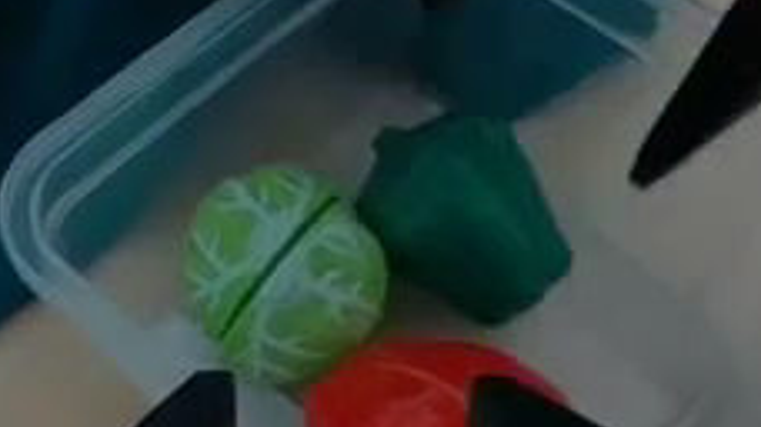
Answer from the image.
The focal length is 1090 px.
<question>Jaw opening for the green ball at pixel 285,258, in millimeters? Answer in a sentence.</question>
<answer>Edge to edge, the green ball at pixel 285,258 spans 45 millimeters.</answer>
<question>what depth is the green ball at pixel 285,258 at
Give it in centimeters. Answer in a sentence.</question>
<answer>From where the picture was taken, the green ball at pixel 285,258 is about 25.0 centimeters away.</answer>
